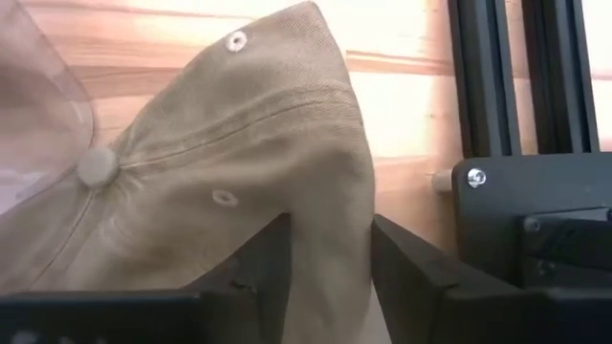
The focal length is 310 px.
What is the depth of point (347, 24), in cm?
16.1
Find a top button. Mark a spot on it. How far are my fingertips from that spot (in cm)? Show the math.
Where the fingertips would meet: at (333, 226), depth ≈ 10.9 cm
Top button: at (97, 165), depth ≈ 12.0 cm
Ahead = object depth - fingertip depth = 12.0 - 10.9 = 1.1 cm
Right of the fingertips ≈ -9.1 cm
Down from the fingertips ≈ -2.2 cm
Total distance = sqrt(ahead^2 + right^2 + down^2) = sqrt(1.1^2 + (-9.1)^2 + (-2.2)^2) = 9.4 cm
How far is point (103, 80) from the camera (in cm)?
13.3
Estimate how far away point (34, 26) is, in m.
0.13
